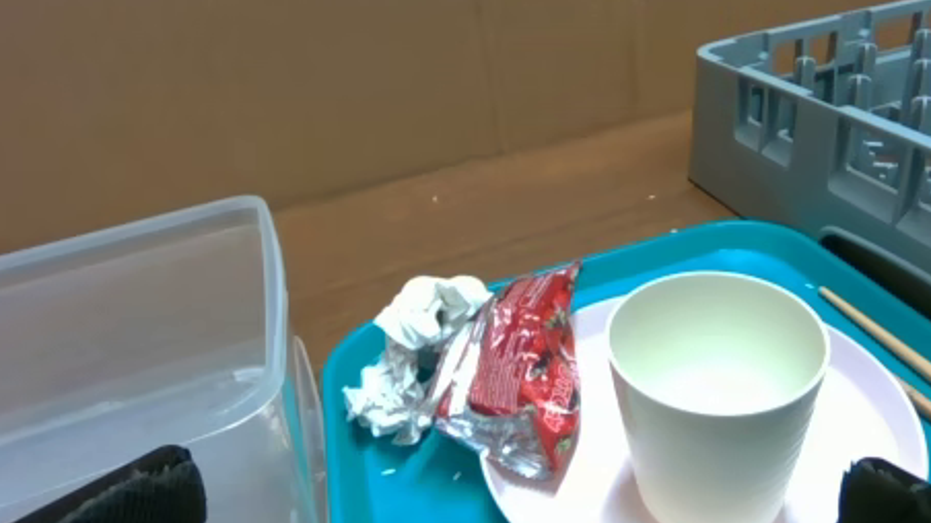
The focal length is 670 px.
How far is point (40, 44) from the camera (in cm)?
49.5
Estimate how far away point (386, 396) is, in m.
0.33
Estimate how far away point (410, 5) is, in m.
0.56
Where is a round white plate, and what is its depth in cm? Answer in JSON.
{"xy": [577, 515], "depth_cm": 27.4}
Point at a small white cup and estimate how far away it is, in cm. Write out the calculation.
Pixel: (715, 336)
Endpoints: (660, 522), (740, 277)
Span in the image = sqrt((740 - 660)**2 + (522 - 277)**2) = 258 px
Physical span ~ 9.8 cm
Depth = focal length * physical span / span in the image = 670 * 9.8 / 258 = 25.4 cm
